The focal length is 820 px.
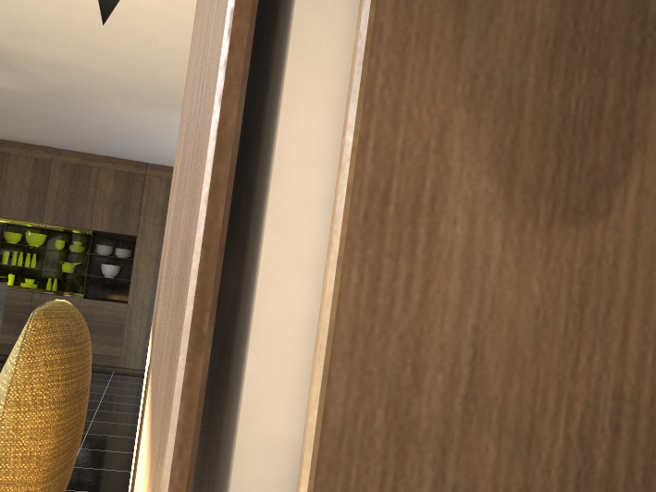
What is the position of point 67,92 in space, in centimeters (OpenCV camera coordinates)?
(-223, -132, 709)

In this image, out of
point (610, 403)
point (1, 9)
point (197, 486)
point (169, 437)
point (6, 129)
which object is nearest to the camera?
point (169, 437)

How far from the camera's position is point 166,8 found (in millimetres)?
4640

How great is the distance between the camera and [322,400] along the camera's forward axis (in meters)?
0.38

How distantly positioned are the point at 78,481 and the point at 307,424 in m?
4.62

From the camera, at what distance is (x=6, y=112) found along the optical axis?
8.40 m

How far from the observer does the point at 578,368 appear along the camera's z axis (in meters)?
0.40

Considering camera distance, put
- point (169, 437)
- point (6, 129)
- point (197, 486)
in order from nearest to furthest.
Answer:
point (169, 437) → point (197, 486) → point (6, 129)

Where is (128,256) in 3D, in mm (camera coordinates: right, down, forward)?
(-2672, 144, 10999)

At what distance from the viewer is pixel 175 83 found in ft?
20.7

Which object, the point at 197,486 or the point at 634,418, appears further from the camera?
the point at 197,486

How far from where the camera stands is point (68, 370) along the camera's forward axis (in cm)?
153

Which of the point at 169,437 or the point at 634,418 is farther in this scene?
the point at 634,418

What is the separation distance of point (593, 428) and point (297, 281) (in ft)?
0.54

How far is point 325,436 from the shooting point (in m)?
0.38

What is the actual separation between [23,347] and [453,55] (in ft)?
4.07

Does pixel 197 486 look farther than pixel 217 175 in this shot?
Yes

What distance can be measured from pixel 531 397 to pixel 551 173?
11cm

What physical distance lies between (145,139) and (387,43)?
880cm

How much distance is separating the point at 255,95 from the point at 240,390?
22 cm

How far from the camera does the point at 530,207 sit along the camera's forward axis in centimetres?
40

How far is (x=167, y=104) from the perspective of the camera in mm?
7044

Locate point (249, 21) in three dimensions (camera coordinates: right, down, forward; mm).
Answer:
(-37, -106, 392)
